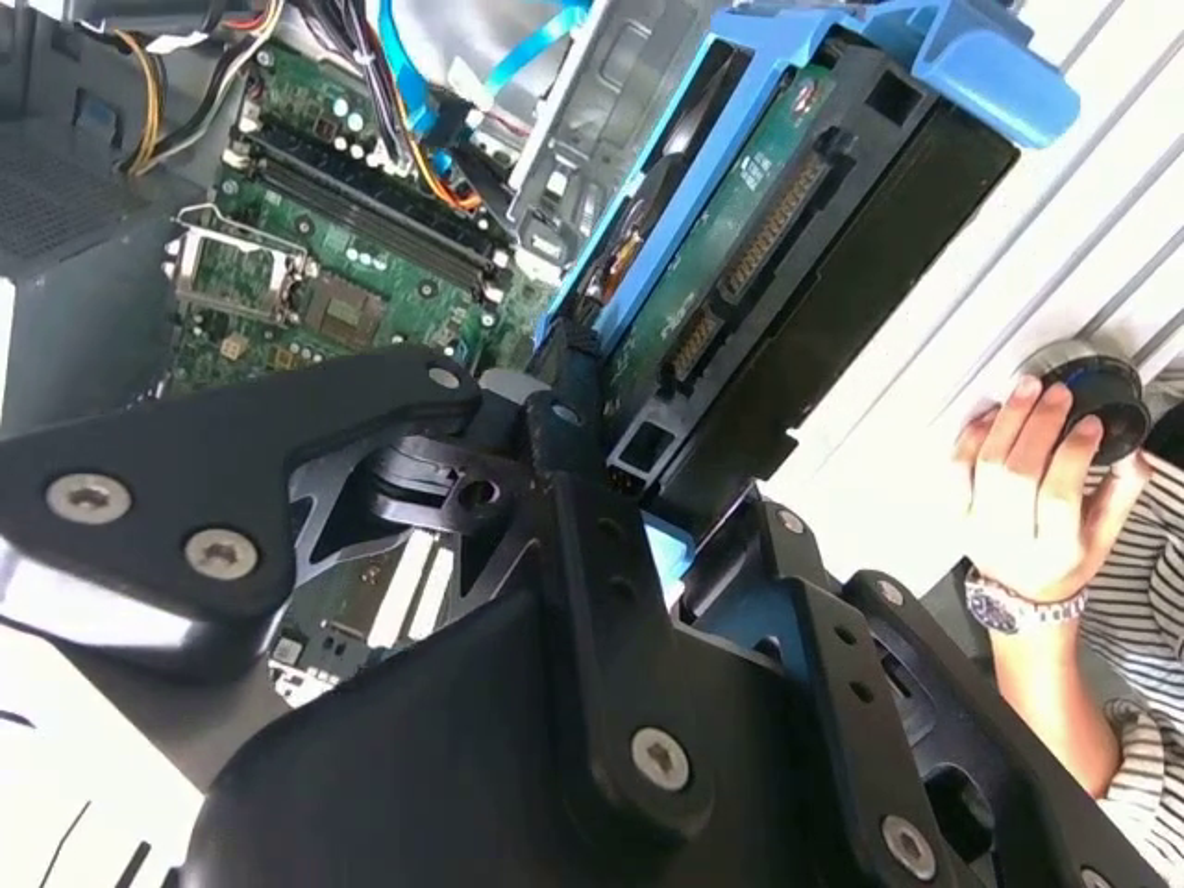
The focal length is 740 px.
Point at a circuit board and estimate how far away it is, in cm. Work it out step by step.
Position in the image: (783, 128)
Edge pixels: (605, 410), (821, 69)
Size in pixels = √((821 - 605)² + (410 - 69)²) = 404 px
Physical size ≈ 6.5 cm
Depth = focal length · physical size / size in pixels = 740 · 6.5 / 404 = 11.9 cm
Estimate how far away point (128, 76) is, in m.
0.380
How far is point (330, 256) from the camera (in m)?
0.416
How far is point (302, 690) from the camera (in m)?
0.368
